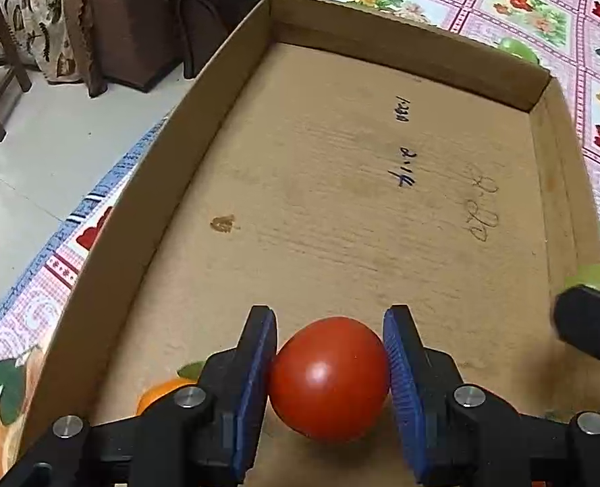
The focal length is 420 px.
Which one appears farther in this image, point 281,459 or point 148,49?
point 148,49

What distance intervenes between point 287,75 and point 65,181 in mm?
1206

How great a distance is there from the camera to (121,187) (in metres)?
0.208

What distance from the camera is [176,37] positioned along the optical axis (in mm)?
1302

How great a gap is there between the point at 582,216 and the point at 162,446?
0.207 metres

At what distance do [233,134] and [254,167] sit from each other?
0.027 m

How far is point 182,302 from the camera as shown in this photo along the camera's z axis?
172 millimetres

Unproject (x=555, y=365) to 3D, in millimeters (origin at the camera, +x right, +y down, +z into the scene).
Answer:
(118, 60, 163)

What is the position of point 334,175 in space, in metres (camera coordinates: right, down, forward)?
(0.017, -0.035, 0.210)

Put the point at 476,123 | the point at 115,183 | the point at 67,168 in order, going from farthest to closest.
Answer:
1. the point at 67,168
2. the point at 476,123
3. the point at 115,183

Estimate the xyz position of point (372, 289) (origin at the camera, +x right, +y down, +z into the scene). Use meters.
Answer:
(0.032, 0.020, 0.180)

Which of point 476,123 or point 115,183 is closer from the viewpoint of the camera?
point 115,183

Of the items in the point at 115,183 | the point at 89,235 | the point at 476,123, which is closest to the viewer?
the point at 89,235

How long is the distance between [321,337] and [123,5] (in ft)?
4.308

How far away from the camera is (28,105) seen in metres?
1.362

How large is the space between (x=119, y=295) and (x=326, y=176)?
0.115 m

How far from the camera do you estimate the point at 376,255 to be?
0.618 feet

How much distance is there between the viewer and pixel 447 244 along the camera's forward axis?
194mm

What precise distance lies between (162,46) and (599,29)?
4.376 feet

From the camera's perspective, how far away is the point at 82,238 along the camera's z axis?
188 millimetres

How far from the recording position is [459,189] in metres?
0.212

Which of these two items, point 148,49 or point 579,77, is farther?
point 148,49

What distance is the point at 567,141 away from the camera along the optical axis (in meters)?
0.203
